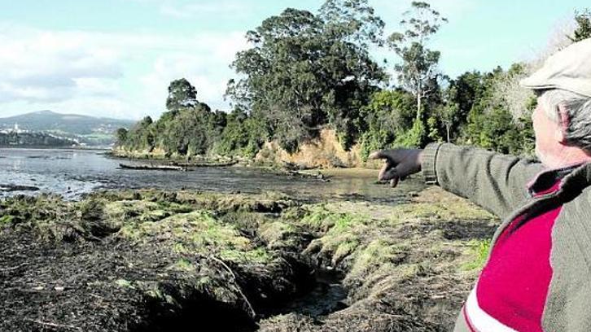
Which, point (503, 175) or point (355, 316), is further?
point (355, 316)

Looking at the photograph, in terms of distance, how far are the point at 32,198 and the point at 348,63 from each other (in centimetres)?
3325

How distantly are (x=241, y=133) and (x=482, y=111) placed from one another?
26.3m

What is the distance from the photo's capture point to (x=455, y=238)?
12.3 m

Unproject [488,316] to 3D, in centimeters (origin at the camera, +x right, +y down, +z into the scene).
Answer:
(48, 38, 156)

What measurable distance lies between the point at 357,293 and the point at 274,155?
4281 cm

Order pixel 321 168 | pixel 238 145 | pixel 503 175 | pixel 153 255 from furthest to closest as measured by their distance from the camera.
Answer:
pixel 238 145, pixel 321 168, pixel 153 255, pixel 503 175

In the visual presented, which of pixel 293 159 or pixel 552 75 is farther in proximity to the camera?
pixel 293 159

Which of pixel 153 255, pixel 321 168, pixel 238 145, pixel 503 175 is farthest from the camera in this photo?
pixel 238 145

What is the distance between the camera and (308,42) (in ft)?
164

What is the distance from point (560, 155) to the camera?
5.07ft

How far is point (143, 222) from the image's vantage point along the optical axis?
497 inches

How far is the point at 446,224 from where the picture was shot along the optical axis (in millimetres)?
14171

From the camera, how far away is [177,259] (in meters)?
8.88

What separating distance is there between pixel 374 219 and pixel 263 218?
3.09 metres

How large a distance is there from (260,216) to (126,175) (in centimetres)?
2168

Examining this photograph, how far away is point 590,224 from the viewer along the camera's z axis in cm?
132

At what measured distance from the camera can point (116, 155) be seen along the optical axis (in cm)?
7445

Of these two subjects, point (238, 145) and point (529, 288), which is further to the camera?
point (238, 145)

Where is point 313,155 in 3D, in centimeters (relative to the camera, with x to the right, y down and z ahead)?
(143, -79, 4901)

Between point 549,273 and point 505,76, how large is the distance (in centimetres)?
3625

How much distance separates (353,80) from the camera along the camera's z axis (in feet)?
163

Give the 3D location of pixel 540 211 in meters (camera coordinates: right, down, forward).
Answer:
(0.59, 0.11, 1.50)
